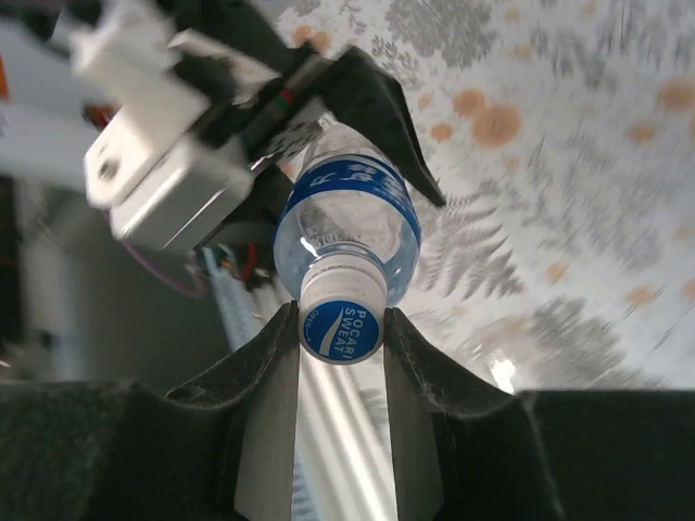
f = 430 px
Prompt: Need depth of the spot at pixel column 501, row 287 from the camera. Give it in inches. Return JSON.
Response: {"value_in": 15.0}

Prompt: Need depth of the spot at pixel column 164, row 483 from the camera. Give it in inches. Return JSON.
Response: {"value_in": 1.2}

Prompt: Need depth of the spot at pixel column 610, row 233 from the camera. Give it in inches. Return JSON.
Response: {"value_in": 13.6}

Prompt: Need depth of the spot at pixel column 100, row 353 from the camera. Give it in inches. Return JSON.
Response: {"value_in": 26.7}

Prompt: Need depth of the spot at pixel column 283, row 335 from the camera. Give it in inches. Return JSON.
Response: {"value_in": 4.7}

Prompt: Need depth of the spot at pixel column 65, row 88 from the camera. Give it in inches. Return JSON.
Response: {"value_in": 24.7}

